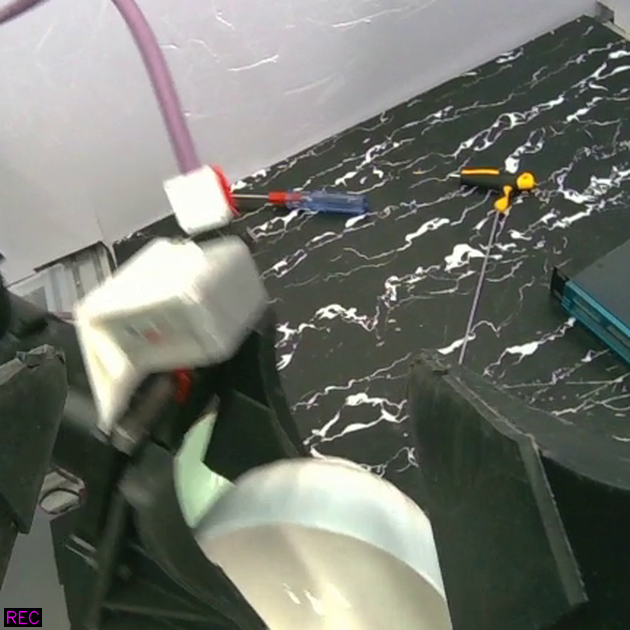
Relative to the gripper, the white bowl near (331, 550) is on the right.
